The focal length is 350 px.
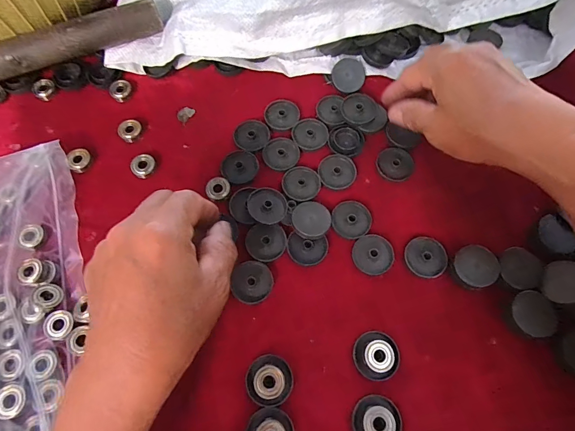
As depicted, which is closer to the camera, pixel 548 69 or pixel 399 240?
pixel 399 240

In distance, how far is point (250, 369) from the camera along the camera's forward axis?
25.3 centimetres

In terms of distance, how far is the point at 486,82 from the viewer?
0.214 meters

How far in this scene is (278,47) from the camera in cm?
32.4

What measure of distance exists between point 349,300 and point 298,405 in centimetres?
8.5

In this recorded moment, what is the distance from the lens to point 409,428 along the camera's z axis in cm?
24.4

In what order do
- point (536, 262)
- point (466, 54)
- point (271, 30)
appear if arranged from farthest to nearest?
point (271, 30), point (536, 262), point (466, 54)

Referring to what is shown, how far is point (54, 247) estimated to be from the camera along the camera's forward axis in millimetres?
291

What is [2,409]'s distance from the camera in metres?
0.237

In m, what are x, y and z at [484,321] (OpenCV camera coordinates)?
(0.150, 0.081, 0.265)

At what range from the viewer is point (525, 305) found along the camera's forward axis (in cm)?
26.4

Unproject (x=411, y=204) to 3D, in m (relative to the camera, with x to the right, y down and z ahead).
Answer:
(0.109, -0.009, 0.305)

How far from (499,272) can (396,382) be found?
0.117m

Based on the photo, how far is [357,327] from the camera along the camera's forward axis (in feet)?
0.890

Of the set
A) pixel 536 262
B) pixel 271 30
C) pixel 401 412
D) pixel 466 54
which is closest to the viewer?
pixel 466 54

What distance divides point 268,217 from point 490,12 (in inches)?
10.83

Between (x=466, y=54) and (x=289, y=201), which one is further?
(x=289, y=201)

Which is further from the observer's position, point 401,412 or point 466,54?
point 401,412

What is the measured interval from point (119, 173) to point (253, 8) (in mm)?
186

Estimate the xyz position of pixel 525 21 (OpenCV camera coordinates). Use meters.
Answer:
(0.255, -0.209, 0.374)

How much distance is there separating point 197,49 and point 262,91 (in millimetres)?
70

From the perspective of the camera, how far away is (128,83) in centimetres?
34.7

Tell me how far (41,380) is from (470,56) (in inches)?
14.41
